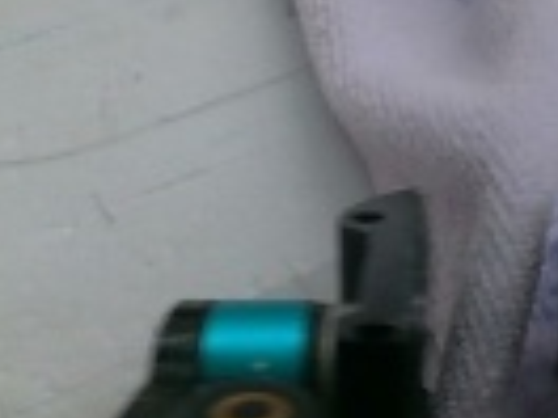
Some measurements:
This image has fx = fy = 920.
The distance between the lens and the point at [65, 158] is 13.6 centimetres.
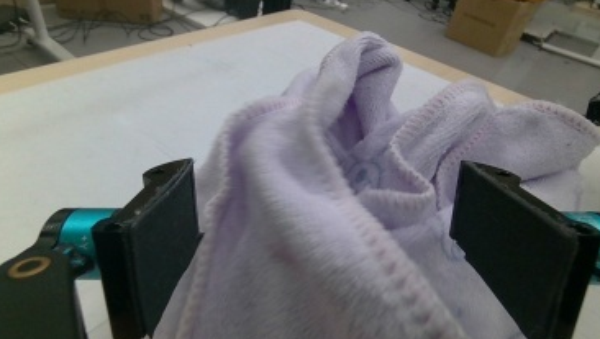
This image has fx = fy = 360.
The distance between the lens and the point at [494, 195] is 8.5 centimetres.
